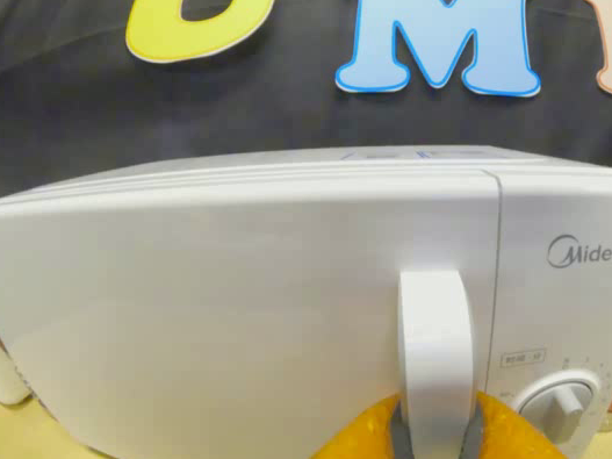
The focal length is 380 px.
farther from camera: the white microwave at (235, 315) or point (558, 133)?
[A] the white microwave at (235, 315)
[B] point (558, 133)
B
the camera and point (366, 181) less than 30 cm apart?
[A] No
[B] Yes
B
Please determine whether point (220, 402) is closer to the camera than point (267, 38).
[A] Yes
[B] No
A
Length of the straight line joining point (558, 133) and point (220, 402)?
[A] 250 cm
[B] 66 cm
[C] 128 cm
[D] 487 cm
B
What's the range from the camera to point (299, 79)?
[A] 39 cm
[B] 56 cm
B
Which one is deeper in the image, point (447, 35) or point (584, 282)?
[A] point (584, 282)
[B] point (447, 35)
B
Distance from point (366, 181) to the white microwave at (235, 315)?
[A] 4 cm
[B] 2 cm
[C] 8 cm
C
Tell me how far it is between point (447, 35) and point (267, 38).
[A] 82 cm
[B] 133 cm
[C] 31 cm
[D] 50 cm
C
